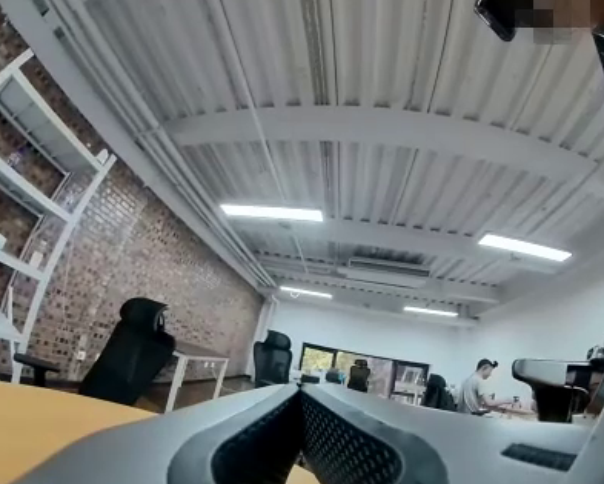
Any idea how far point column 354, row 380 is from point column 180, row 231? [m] Point column 180, row 231 lies at a distance from point column 354, row 380 of about 4.93 m.
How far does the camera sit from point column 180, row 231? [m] The depth of point column 180, row 231 is 3.10 m.
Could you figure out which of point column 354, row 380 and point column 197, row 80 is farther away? Depth comparison of point column 354, row 380 and point column 197, row 80: the farther is point column 354, row 380.
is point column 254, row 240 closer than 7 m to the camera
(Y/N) Y
